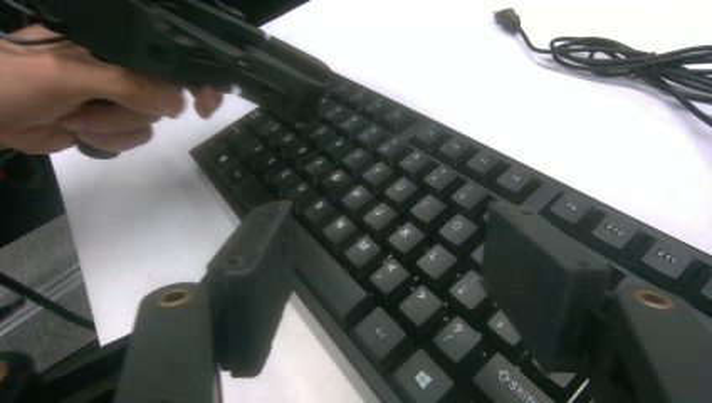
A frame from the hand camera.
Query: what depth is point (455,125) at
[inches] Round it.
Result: Approx. 10in
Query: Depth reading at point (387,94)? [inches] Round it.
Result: Approx. 11in
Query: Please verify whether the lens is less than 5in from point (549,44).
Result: No
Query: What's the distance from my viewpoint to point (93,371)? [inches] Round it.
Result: Approx. 2in
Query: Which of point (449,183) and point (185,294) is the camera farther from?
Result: Point (449,183)
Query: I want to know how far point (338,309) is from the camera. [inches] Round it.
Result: Approx. 6in
